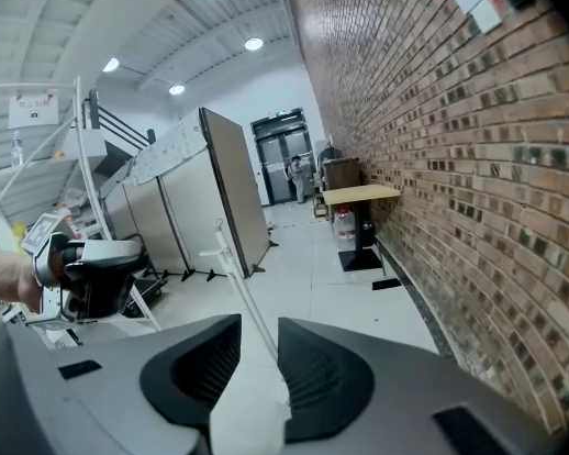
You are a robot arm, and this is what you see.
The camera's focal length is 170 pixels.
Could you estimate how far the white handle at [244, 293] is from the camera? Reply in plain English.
The distance between the lens and the white handle at [244, 293] is 0.46 metres.
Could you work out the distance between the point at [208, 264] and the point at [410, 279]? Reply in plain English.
The vector from the point at [208, 264] to the point at [410, 279] has a length of 2.01 metres.
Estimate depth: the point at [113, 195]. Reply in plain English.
The camera is separated from the point at [113, 195] by 1.89 metres.
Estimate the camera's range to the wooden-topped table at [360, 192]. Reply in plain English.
The camera's distance to the wooden-topped table at [360, 192] comes out to 1.37 metres.
